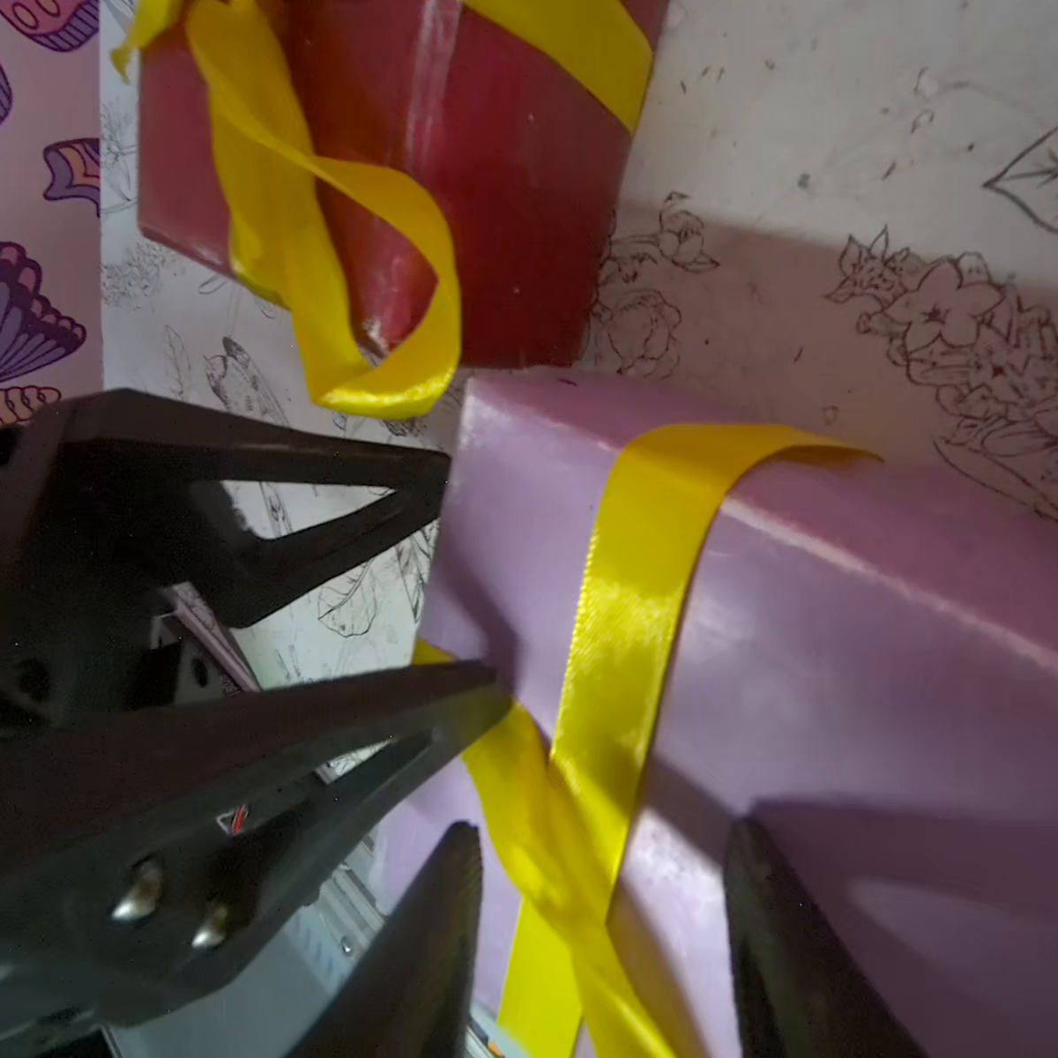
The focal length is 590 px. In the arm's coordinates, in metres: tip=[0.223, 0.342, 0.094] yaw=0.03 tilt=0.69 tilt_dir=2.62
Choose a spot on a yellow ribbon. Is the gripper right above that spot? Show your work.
Yellow ribbon: pixel (271, 167)
Spot straight below the gripper: (636, 824)
Gap right in the picture ≈ -0.087 m
Gap up in the picture ≈ 0.117 m
Picture right, in the arm's axes = (cos(yaw), sin(yaw)) = (cos(0.03), sin(0.03)) = (1.000, 0.030)
Picture up, in the arm's axes = (-sin(yaw), cos(yaw)) = (-0.030, 1.000)
Move = gap right · picture right + gap up · picture up = -0.087 · (1.000, 0.030) + 0.117 · (-0.030, 1.000) = (-0.091, 0.114) m
Target = tip + move = (0.223, 0.342) + (-0.091, 0.114) = (0.132, 0.456) m
Length of the move = √((-0.091)² + 0.114²) = 0.146 m
Lined up (within 0.02 m)? 0.146 ≥ 0.02, so no
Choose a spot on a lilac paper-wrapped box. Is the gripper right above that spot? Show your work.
Lilac paper-wrapped box: pixel (964, 692)
Spot straight below the gripper: (636, 824)
Gap right in the picture ≈ 0.046 m
Gap up in the picture ≈ 0.033 m
Picture right, in the arm's axes = (cos(yaw), sin(yaw)) = (cos(0.03), sin(0.03)) = (1.000, 0.030)
Picture up, in the arm's axes = (-sin(yaw), cos(yaw)) = (-0.030, 1.000)
Move = gap right · picture right + gap up · picture up = 0.046 · (1.000, 0.030) + 0.033 · (-0.030, 1.000) = (0.045, 0.034) m
Target = tip + move = (0.223, 0.342) + (0.045, 0.034) = (0.268, 0.376) m
Length of the move = √(0.045² + 0.034²) = 0.056 m
Lined up (within 0.02 m)? 0.056 ≥ 0.02, so no
